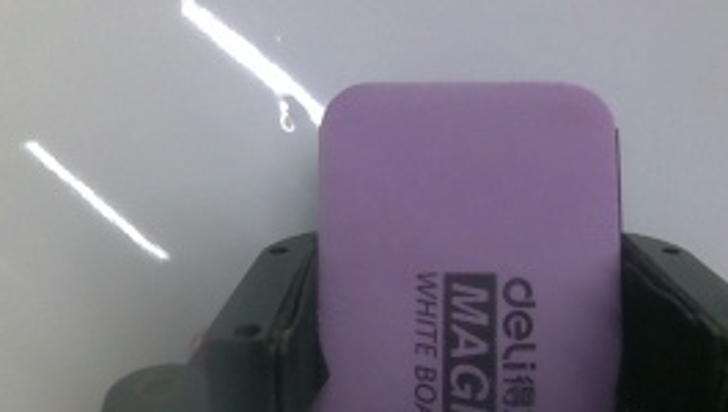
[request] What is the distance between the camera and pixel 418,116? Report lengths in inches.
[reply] 3.6 in
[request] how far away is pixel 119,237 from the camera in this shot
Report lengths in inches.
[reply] 5.0 in
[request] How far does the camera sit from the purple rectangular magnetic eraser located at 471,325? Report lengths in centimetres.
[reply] 8.5 cm
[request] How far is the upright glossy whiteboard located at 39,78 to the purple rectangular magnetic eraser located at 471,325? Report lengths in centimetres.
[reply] 10.5 cm
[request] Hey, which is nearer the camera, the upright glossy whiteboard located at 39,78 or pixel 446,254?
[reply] Pixel 446,254
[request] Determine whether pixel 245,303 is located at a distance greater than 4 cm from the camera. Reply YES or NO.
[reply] YES
